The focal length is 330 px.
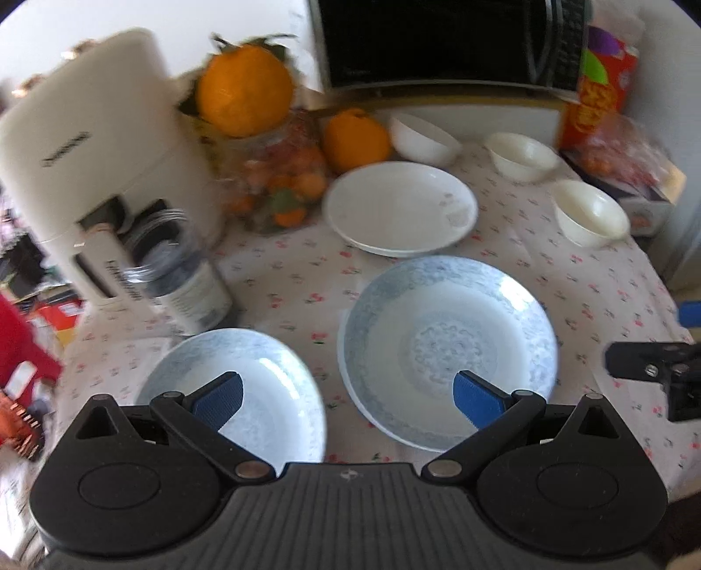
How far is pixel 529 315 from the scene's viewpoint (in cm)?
25.4

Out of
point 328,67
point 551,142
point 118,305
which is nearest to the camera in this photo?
point 118,305

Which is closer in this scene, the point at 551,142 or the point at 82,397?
the point at 82,397

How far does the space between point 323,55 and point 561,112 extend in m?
0.468

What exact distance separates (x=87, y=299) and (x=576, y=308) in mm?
564

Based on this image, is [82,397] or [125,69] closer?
[125,69]

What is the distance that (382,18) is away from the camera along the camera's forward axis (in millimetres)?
310

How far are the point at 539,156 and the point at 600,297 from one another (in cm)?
25.8

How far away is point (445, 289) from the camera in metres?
0.296

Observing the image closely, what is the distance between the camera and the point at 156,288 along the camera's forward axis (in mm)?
224

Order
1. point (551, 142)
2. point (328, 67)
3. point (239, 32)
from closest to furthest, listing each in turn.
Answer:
point (328, 67), point (239, 32), point (551, 142)

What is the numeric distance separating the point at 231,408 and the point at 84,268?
0.286m

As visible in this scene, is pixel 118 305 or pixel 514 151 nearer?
pixel 118 305

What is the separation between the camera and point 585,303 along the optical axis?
0.277 meters

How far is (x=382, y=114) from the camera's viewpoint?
465 mm

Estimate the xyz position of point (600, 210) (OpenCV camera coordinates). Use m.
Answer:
(0.337, -0.117, 0.327)

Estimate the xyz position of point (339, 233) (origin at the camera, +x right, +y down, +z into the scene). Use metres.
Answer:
(-0.009, -0.067, 0.332)

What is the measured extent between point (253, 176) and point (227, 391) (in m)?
0.273

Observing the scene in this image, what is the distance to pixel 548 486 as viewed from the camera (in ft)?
0.156

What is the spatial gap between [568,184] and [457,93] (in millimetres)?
250

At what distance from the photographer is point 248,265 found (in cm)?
35.1

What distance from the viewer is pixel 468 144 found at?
49.1 cm

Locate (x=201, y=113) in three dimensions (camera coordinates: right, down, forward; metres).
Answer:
(-0.149, -0.187, 0.269)
